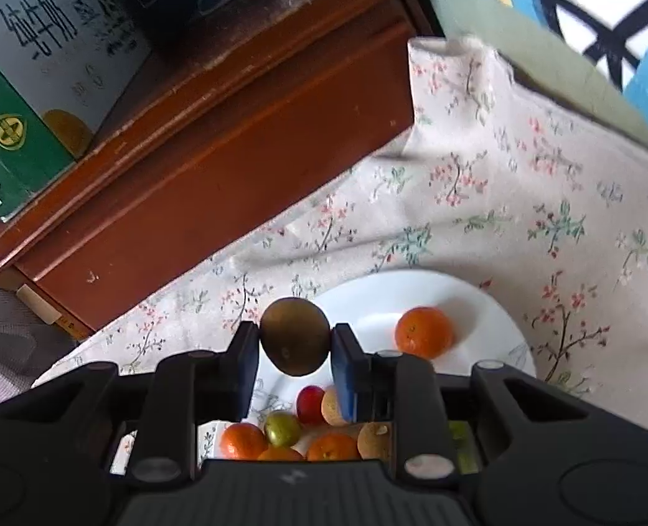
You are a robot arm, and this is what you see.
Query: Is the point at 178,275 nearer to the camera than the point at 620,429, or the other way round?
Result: point at 620,429
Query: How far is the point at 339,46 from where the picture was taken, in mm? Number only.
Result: 329
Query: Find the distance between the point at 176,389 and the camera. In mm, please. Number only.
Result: 81
